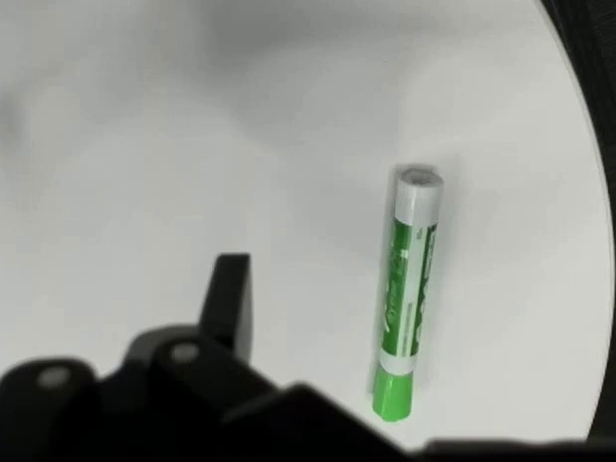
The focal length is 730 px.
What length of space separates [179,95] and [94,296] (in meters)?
0.098

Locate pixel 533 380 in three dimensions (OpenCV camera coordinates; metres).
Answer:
(0.108, 0.071, 0.352)

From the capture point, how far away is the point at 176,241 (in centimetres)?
30.6

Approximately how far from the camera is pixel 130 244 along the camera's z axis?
0.306 metres

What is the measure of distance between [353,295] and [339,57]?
106 mm

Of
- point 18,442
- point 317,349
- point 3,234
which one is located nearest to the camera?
point 18,442

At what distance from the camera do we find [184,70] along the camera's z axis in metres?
0.273

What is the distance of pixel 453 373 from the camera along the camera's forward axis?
0.347m

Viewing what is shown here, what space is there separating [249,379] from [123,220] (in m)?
0.205

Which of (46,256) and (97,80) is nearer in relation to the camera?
(97,80)

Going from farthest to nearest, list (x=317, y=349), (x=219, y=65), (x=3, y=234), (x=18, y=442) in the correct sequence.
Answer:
(x=317, y=349) → (x=3, y=234) → (x=219, y=65) → (x=18, y=442)

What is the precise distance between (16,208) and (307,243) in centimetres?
11.9

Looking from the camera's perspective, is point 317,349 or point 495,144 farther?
point 317,349

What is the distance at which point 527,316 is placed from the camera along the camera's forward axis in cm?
33.5

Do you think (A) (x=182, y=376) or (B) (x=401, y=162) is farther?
(B) (x=401, y=162)

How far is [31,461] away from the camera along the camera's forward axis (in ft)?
0.301

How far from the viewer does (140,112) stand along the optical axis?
28.0 centimetres

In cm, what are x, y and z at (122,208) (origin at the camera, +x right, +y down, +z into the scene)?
(-7.6, -0.9, 29.8)

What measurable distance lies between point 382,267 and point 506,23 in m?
0.112

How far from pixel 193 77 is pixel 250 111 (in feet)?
0.082

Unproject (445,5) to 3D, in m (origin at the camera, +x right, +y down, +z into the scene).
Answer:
(0.051, -0.083, 0.266)

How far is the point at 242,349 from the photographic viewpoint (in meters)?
0.138

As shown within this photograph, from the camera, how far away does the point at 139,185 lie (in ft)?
0.965
